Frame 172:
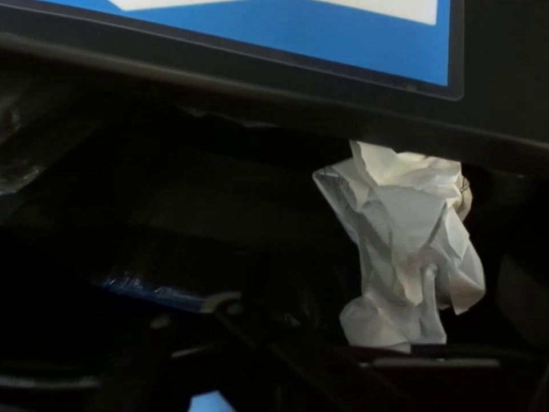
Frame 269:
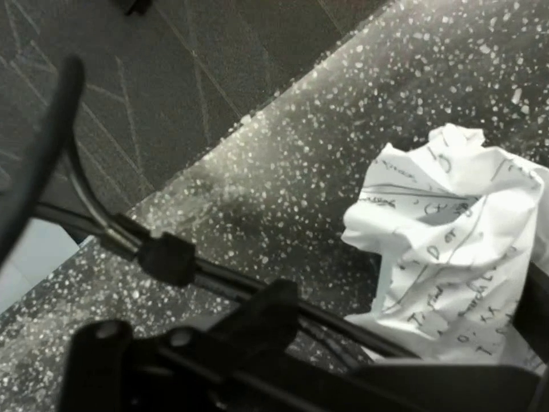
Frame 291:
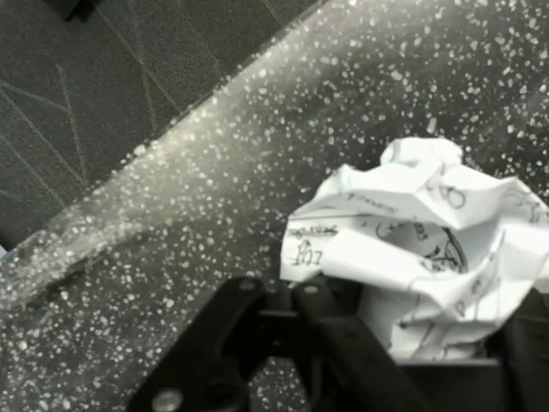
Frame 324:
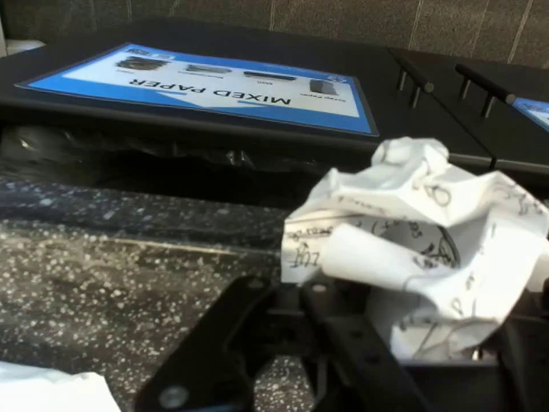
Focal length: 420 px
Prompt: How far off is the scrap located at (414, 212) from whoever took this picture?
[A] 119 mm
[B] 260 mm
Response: A

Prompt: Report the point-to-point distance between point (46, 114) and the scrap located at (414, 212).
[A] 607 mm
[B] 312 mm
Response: B

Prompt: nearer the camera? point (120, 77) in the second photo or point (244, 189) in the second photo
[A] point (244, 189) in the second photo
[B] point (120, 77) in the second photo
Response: A

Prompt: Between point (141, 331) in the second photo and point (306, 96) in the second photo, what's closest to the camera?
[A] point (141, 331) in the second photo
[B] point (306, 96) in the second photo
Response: B

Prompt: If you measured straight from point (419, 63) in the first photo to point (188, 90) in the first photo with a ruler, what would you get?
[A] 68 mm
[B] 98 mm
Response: B

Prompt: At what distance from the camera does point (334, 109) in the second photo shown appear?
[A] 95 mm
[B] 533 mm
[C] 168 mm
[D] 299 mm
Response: C

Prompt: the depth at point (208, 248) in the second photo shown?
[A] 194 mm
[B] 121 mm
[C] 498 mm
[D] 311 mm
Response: A

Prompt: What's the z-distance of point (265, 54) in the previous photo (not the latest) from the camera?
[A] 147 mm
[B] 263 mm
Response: A

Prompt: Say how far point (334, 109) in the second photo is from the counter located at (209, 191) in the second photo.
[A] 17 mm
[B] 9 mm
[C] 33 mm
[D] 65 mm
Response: D

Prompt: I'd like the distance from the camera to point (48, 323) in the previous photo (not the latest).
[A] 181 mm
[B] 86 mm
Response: A

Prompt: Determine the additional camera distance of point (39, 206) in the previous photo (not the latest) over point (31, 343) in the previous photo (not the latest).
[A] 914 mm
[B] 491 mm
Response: A

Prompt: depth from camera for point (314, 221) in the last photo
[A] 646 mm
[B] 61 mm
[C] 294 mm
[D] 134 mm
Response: D

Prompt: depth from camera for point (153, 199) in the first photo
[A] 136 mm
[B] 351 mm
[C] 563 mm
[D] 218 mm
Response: C

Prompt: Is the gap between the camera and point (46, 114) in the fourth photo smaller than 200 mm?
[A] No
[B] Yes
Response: A

